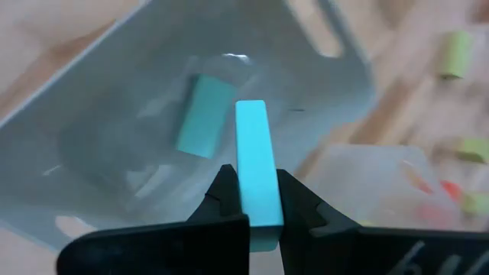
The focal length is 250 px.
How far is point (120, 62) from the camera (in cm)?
15.9
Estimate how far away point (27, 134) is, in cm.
11.5
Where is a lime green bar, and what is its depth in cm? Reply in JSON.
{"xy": [455, 61], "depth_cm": 33.8}
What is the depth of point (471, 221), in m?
0.448
